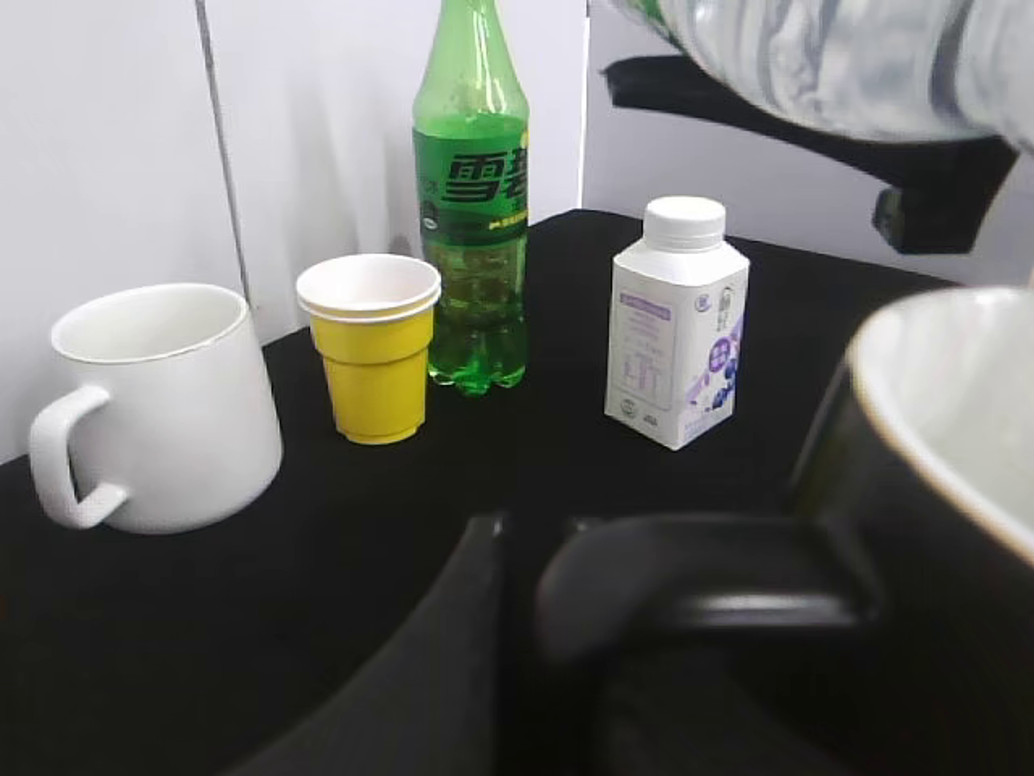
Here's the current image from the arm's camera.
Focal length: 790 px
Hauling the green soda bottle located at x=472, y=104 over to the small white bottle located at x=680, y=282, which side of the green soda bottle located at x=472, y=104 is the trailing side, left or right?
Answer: Left
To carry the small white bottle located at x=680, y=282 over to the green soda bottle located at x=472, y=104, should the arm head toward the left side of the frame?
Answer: Yes
